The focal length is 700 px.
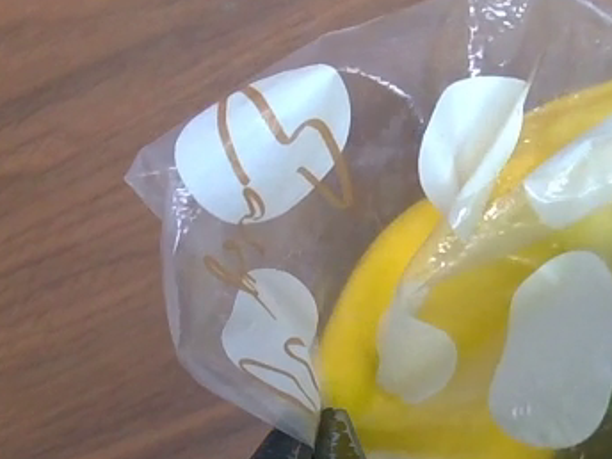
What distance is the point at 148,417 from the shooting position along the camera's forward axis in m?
0.209

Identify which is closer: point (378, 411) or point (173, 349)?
point (378, 411)

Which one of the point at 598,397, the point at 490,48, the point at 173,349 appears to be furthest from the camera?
the point at 173,349

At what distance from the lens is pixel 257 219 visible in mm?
183

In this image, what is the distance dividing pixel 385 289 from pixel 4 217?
121 millimetres

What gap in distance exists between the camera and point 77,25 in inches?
7.93

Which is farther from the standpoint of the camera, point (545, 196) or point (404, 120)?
point (404, 120)

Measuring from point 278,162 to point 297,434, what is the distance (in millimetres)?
79

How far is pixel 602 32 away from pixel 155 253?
13.3 centimetres

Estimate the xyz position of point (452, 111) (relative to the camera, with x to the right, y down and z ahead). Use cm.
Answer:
(3.5, -2.8, 16.8)

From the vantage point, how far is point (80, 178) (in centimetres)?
20.6

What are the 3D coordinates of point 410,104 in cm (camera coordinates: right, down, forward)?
(2.7, -3.2, 18.0)

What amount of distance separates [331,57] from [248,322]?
72mm

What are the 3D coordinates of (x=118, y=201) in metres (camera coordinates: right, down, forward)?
(-0.053, -0.007, 0.204)

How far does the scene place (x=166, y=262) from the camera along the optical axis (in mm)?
200

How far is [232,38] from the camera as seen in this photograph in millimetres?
193

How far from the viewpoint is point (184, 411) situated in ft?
0.679

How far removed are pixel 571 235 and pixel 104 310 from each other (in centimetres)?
13.4

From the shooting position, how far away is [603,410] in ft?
0.467

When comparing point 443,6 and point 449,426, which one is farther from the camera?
point 443,6

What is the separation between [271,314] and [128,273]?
0.173 feet

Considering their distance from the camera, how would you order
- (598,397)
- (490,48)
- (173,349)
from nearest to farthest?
(598,397) < (490,48) < (173,349)

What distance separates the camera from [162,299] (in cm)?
20.4
